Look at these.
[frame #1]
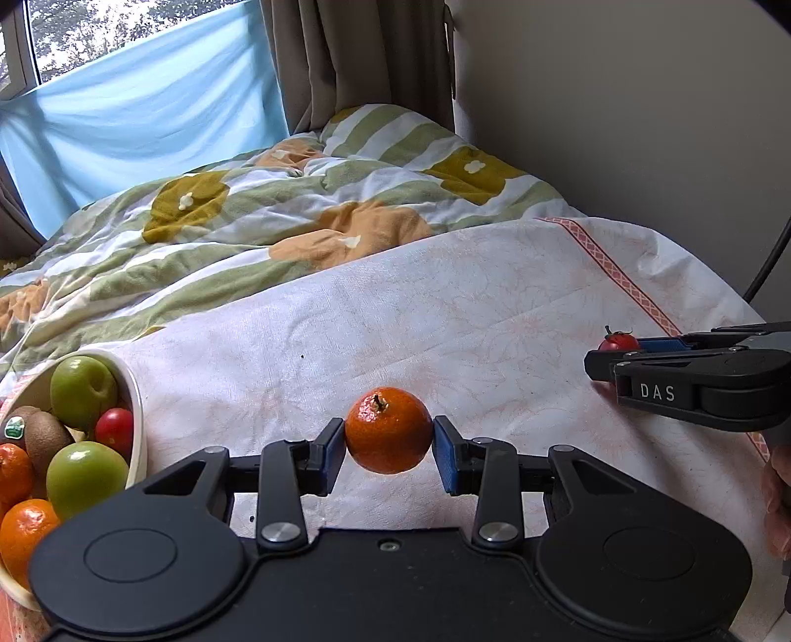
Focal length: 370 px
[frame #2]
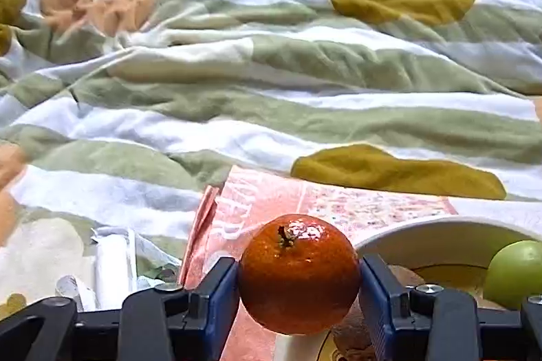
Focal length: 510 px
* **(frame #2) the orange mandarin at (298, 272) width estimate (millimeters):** 33
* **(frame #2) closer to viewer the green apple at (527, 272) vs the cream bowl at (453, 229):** green apple
